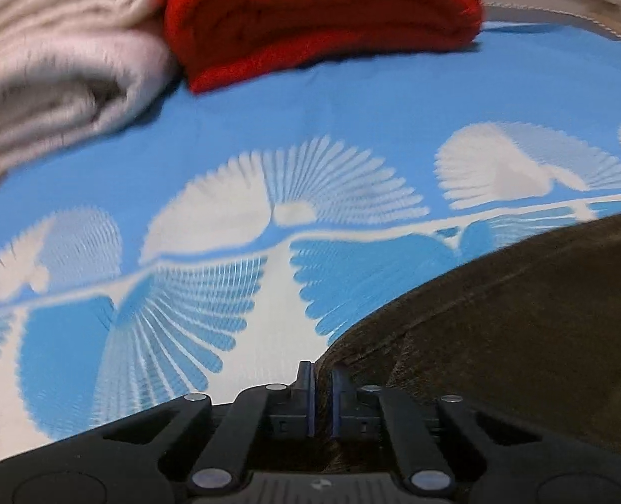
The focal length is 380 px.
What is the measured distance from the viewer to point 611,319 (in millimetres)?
186

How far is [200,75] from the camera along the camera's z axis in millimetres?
571

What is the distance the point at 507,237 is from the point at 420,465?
0.276 metres

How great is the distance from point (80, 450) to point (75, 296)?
30.7 cm

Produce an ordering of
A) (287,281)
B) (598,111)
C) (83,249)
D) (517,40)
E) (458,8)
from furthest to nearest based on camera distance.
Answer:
(517,40)
(458,8)
(598,111)
(83,249)
(287,281)

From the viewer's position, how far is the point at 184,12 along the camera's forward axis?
0.465 metres

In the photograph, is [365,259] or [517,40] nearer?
[365,259]

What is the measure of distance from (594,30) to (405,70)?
3.123 feet

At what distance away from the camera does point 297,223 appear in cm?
33.0

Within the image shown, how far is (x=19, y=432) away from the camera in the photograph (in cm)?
21.6

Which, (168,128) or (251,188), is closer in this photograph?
(251,188)

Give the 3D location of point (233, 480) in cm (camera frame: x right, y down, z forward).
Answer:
(-1.4, 4.1, 5.7)

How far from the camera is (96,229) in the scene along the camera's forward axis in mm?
378

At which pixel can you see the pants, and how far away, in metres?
[560, 336], 0.184 metres

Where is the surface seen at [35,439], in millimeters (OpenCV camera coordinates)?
(-223, 142, 212)

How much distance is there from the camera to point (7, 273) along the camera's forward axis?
0.358 m

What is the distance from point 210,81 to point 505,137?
0.462 metres

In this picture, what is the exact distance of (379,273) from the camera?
280 mm
